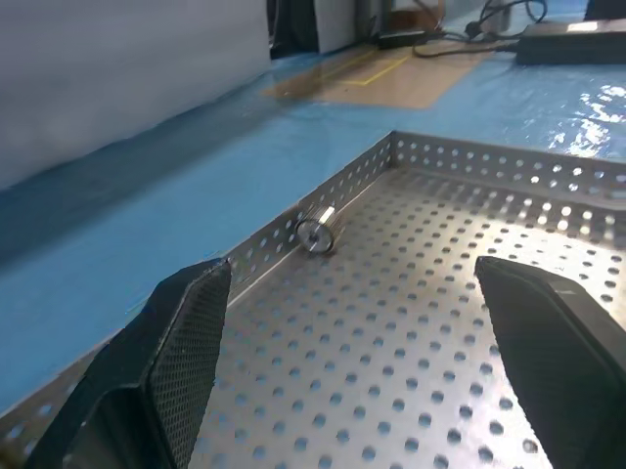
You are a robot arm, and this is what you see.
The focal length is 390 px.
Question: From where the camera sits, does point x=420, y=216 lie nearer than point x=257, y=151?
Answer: Yes

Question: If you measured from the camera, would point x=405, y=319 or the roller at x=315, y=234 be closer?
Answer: Point x=405, y=319

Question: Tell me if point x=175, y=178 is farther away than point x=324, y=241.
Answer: Yes

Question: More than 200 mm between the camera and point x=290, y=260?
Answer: Yes

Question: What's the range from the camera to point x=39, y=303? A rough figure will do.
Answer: 315 mm

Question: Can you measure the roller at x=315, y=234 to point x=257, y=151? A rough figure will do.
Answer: 242 mm

